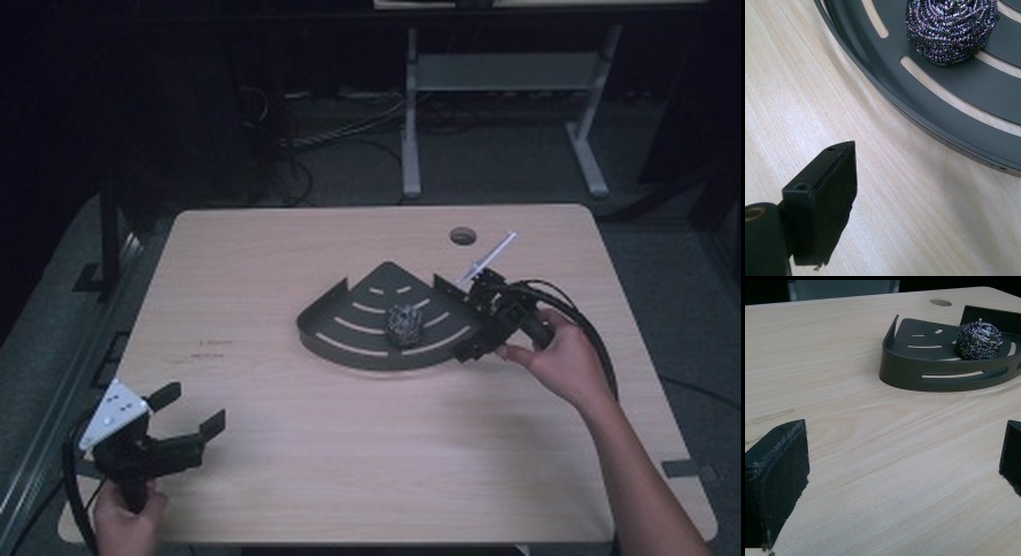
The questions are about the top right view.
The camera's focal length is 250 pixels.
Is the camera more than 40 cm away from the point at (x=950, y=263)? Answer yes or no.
No

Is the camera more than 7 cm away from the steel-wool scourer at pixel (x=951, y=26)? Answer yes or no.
Yes

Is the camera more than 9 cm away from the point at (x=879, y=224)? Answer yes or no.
Yes

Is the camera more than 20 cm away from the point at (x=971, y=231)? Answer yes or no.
No

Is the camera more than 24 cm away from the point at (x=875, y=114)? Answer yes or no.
No

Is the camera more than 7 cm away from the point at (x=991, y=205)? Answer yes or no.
Yes

